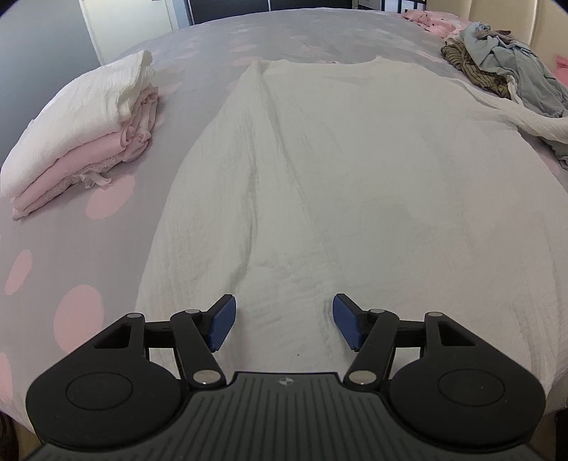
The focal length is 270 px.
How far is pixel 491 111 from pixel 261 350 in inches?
20.82

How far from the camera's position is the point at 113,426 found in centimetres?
3.4

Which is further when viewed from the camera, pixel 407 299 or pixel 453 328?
pixel 407 299

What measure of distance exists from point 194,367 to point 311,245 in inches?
5.88

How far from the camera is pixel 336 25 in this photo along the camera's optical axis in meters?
0.714

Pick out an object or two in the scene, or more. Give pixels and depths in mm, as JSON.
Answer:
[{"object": "bedsheet", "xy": [71, 266], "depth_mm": 207}, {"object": "white crinkled garment", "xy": [355, 184], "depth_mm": 233}]

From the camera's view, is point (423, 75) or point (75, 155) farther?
point (423, 75)

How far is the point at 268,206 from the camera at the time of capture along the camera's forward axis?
0.227m

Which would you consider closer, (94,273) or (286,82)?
(94,273)

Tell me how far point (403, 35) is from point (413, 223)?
0.878m

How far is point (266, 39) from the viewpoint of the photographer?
59.8cm

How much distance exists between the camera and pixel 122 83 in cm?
25.6

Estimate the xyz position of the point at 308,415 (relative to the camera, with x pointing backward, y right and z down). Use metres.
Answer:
(-0.046, 0.005, 0.038)

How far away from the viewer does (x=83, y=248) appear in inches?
8.59

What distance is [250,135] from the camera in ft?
0.947

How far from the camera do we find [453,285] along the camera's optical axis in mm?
168

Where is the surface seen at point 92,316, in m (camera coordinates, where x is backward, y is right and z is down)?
(-0.178, -0.170, 0.070)

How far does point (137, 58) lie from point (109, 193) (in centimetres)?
22.3
